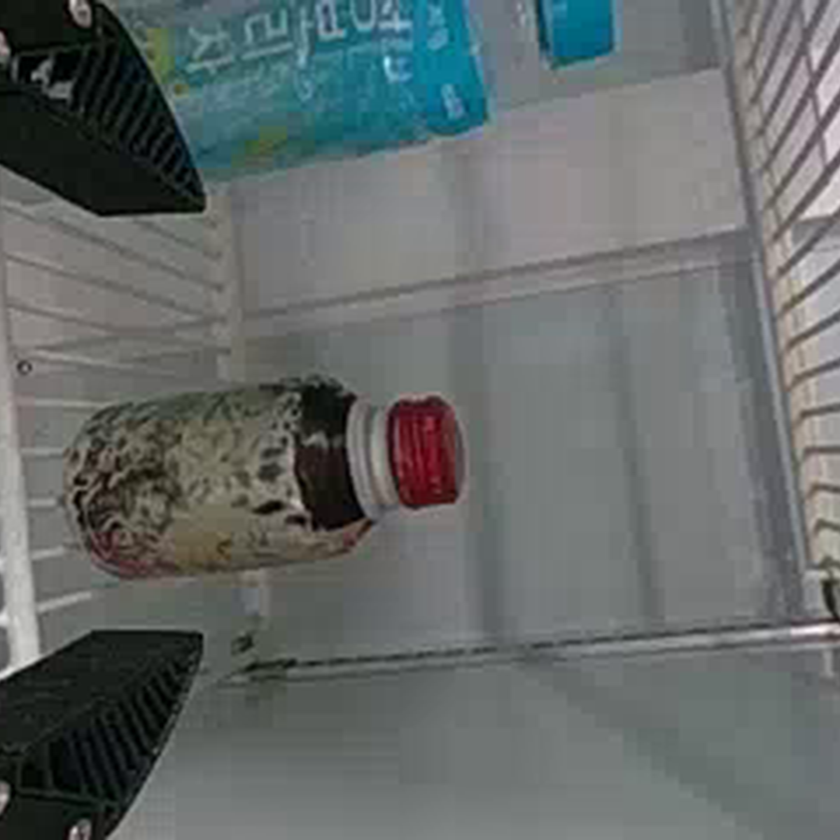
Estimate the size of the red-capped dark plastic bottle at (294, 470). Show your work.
Real size: about 13.4 cm
Edge pixels: (64, 503), (459, 448)
Size in pixels = sqrt((459 - 64)^2 + (503 - 448)^2) = 399 px
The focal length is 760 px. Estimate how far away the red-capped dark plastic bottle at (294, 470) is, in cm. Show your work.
Distance from the camera = focal length * real size / size in pixels = 760 * 13.4 / 399 = 25.5 cm
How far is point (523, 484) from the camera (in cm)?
40.3
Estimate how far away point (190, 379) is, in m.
0.394
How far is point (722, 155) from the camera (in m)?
0.373
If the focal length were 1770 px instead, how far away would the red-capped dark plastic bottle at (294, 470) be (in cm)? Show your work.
Distance from the camera = focal length * real size / size in pixels = 1770 * 13.4 / 399 = 59.4 cm
